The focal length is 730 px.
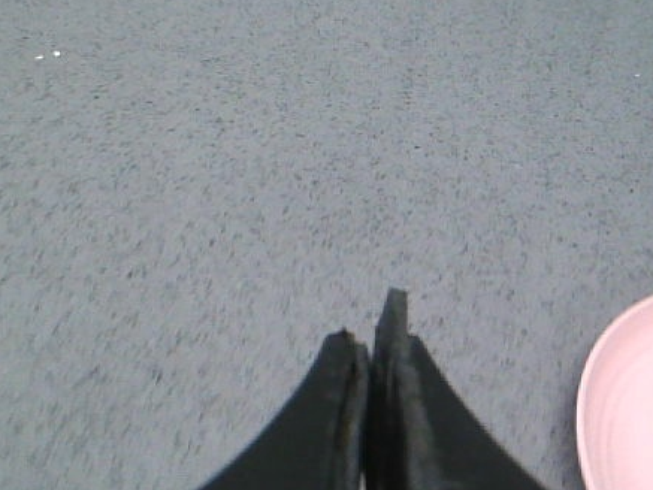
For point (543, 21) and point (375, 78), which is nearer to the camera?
point (375, 78)

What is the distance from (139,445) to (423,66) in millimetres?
321

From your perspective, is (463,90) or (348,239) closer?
(348,239)

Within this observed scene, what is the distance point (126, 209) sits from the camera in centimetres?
41.3

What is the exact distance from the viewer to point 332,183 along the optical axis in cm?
43.2

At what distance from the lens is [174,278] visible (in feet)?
1.254

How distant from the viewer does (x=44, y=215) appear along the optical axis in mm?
408

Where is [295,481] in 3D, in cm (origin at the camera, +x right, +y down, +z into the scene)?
(-0.3, 2.4, 7.5)

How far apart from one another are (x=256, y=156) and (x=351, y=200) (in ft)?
0.222

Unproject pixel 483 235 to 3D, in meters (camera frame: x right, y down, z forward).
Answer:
(0.089, -0.005, 0.408)

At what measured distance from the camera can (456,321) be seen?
36.8 cm

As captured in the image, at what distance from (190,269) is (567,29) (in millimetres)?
354

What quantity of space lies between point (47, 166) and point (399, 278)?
213 millimetres

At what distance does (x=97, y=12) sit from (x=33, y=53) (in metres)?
0.060

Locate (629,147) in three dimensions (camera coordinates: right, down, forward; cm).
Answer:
(19.7, -6.4, 46.3)

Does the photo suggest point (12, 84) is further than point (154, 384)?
Yes

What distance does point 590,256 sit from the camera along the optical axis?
1.312ft

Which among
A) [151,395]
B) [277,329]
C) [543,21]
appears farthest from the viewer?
[543,21]

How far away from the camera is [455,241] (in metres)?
0.404

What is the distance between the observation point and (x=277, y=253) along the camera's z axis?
39.5 cm

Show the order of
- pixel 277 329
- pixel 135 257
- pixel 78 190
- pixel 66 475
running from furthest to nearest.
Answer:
1. pixel 78 190
2. pixel 135 257
3. pixel 277 329
4. pixel 66 475

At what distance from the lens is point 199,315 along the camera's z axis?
36.7 centimetres

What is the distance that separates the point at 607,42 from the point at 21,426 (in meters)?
0.466
